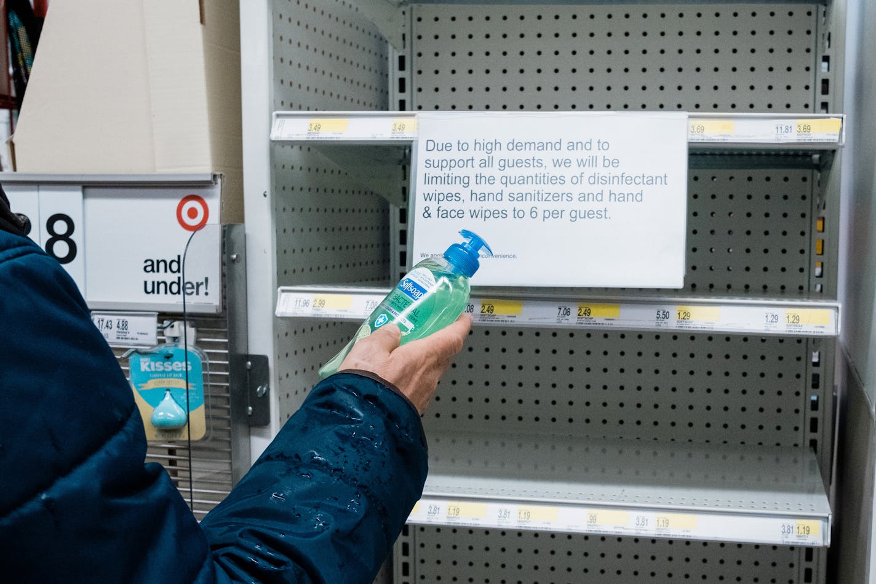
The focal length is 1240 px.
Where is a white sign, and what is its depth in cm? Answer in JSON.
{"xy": [555, 196], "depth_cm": 197.5}
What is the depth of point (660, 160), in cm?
194.7
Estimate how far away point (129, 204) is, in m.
2.062
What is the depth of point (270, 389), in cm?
208.2
